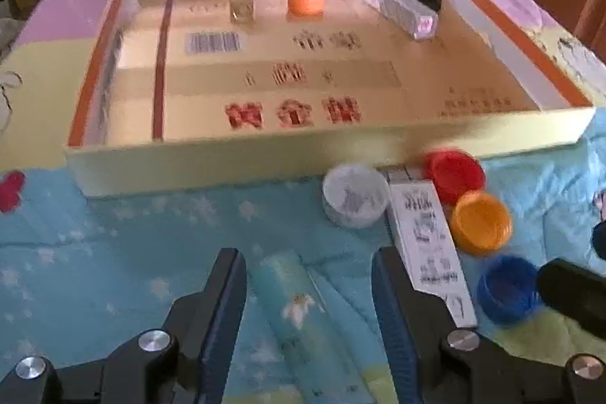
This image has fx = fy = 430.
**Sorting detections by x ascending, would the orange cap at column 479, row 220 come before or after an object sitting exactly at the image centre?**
After

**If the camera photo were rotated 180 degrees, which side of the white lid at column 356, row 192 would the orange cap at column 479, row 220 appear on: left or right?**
Left

